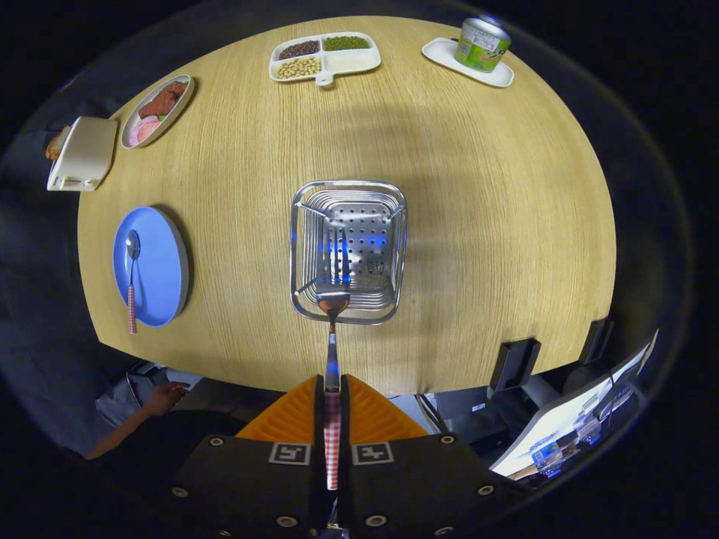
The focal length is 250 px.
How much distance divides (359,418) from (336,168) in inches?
9.89

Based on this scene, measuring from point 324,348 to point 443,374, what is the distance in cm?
15.0

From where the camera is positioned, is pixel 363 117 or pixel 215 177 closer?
pixel 363 117

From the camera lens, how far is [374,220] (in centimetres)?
22.8

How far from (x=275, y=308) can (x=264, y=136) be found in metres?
0.243

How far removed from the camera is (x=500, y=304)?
0.241m

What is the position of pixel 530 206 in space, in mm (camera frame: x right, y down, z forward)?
(196, -83, 219)

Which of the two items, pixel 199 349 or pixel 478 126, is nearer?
pixel 478 126

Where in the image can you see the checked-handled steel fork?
(332, 300)

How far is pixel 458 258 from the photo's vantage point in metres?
0.240

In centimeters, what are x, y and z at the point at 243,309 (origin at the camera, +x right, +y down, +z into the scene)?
(-14.5, 5.7, 28.0)

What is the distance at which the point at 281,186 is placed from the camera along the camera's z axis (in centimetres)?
25.0

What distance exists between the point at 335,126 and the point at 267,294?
0.239 m

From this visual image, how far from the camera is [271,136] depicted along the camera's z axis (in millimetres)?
240

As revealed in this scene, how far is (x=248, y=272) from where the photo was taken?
0.271 m

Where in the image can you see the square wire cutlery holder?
(397, 224)

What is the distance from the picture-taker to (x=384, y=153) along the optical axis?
0.231m

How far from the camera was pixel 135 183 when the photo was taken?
0.884 feet

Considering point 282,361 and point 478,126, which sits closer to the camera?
point 478,126
